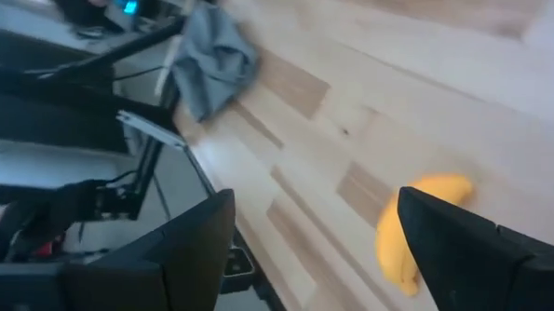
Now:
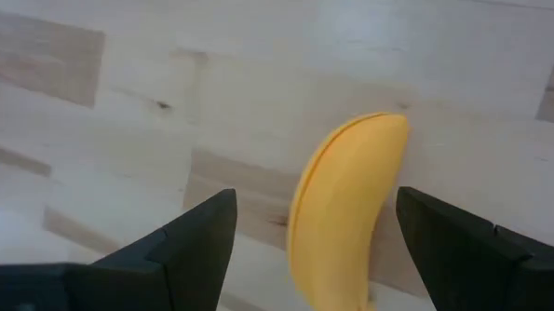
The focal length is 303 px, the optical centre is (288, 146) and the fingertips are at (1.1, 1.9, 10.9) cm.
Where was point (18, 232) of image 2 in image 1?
[258, 172]
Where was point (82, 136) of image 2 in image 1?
[302, 134]
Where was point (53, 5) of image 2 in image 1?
[311, 64]
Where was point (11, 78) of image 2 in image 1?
[280, 93]
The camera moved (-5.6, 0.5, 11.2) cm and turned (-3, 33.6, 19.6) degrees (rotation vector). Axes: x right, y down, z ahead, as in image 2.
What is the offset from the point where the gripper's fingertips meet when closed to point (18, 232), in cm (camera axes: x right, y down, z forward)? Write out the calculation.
Match in image 1: (258, 172)
Lens distortion: small, but the shift is too small to rely on once the turn is undone
Depth ≈ 20.7 cm
Right of the camera ≈ -18.7 cm
Down from the camera ≈ 5.9 cm
From the fingertips = (right, down, depth) − fingertips = (-18.7, 5.9, 20.7) − (1.1, 1.9, 10.9) = (-19.8, 4.0, 9.8) cm
Between the fingers? no
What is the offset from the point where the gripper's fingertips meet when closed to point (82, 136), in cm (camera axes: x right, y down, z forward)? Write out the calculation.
Match in image 1: (302, 134)
Lens distortion: small, but the shift is too small to rely on once the turn is undone
Depth ≈ 18.7 cm
Right of the camera = (x − centre x) × depth / focal length = (82 − 288) × 18.7 / 303 = -12.7 cm
Down from the camera = (y − centre y) × depth / focal length = (136 − 146) × 18.7 / 303 = -0.6 cm
From the fingertips = (right, down, depth) − fingertips = (-12.7, -0.6, 18.7) − (1.1, 1.9, 10.9) = (-13.8, -2.5, 7.8) cm
Between the fingers? no
